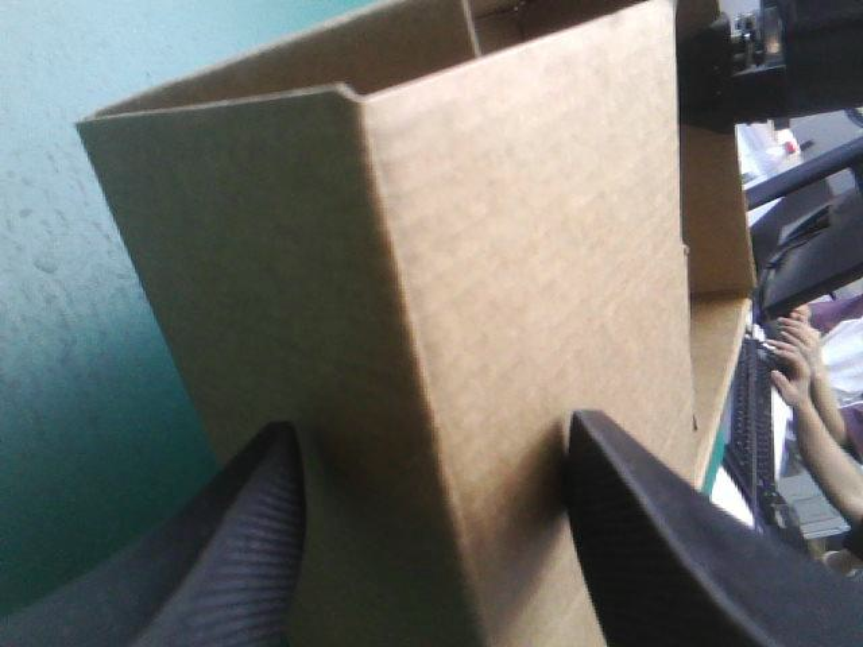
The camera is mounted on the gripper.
what's the in-plane offset to the box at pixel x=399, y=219 from the tool tip's line
Options: left: 0.5 centimetres, down: 5.1 centimetres | left: 0.5 centimetres, up: 5.1 centimetres
left: 0.5 centimetres, up: 5.1 centimetres
Report the depth value at the box.
Options: 12.6 centimetres | 8.2 centimetres
8.2 centimetres
